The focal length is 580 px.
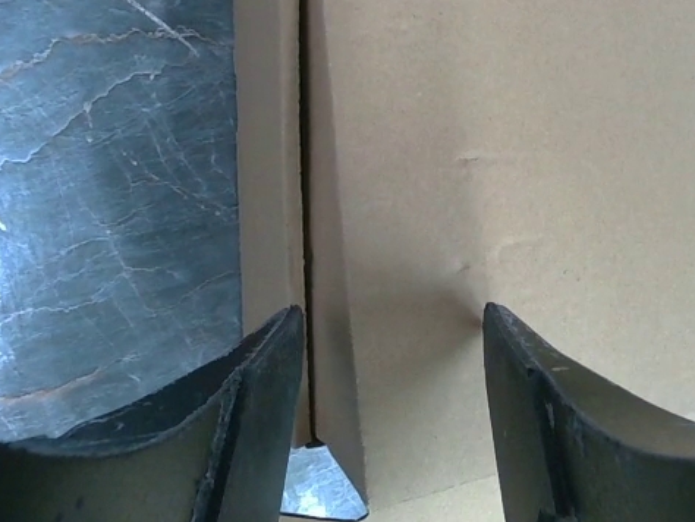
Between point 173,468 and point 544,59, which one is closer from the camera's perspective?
point 173,468

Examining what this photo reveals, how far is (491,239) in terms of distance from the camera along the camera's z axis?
0.499 ft

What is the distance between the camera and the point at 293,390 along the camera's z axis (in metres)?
0.14

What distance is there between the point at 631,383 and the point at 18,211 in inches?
7.74

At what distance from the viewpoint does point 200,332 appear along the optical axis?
0.22 meters

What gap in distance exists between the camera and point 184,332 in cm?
21.8

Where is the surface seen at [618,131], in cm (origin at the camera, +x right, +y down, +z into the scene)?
(8.5, -4.1, 17.2)

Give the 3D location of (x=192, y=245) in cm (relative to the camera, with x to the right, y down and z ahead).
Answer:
(-5.5, -0.6, 21.2)

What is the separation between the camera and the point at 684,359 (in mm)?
177

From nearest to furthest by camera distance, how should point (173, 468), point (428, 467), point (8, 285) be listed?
1. point (173, 468)
2. point (428, 467)
3. point (8, 285)

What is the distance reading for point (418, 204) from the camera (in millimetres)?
145

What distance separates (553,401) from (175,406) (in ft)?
0.18

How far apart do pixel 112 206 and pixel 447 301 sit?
11.9cm

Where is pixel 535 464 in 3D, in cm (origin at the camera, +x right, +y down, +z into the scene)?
(3.0, 3.2, 8.8)

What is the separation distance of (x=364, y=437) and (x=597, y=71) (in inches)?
5.11

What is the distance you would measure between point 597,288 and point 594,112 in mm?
54

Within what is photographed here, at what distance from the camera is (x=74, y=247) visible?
196mm

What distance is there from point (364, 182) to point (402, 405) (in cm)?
5.5

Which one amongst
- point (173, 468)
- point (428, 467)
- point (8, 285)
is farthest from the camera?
point (8, 285)

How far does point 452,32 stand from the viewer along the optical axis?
152mm

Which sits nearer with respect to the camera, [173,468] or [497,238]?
[173,468]

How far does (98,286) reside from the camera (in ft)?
0.66

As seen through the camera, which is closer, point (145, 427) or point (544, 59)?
point (145, 427)
